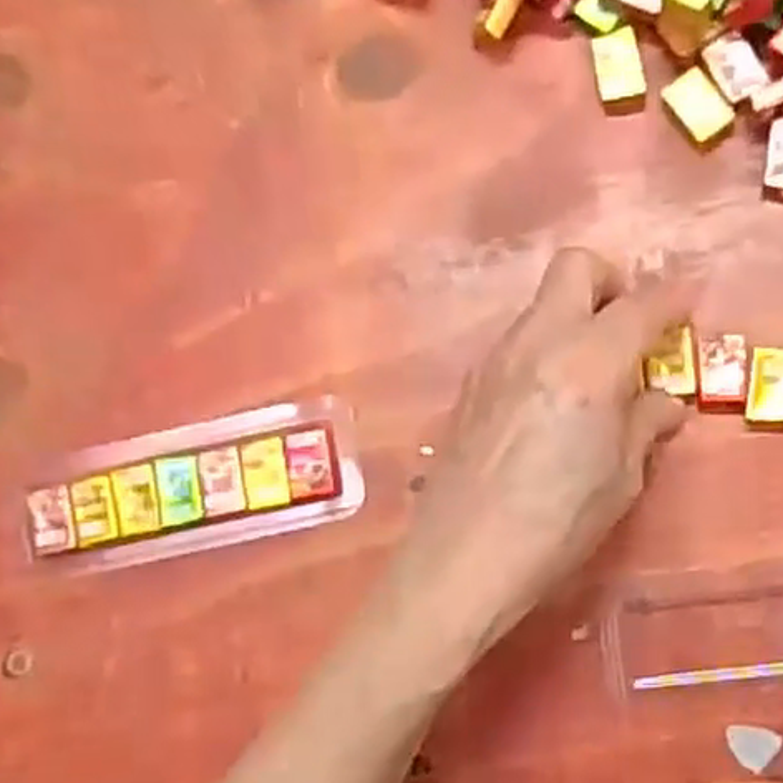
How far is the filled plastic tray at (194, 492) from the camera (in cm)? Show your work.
Edges: (27, 534), (355, 456)
Actual size ≈ 12.6 cm
Size in pixels = √((355 − 27)² + (534 − 456)²) = 337 px
Focal length ≈ 1110 px
Depth = focal length × actual size ÷ size in pixels = 1110 × 12.6 ÷ 337 = 41.5 cm
